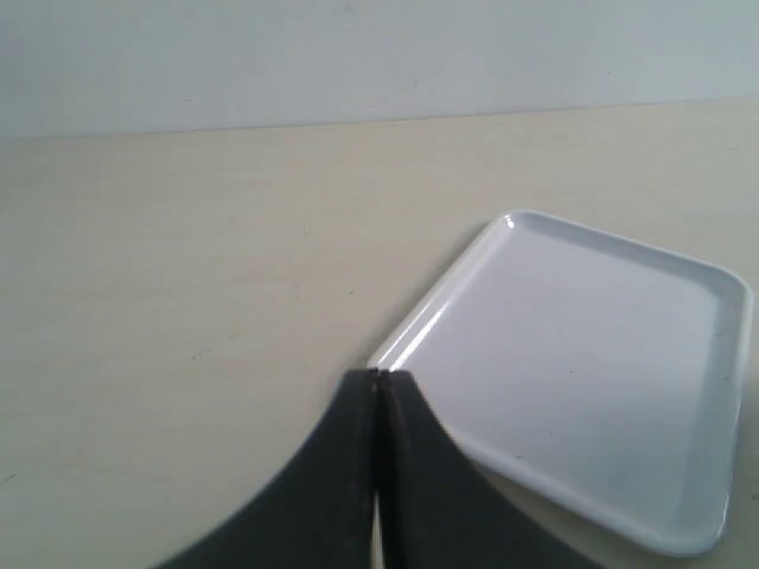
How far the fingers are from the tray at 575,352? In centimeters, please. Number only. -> 29.7
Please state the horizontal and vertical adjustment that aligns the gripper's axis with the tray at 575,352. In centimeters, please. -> right 12.9 / down 12.2
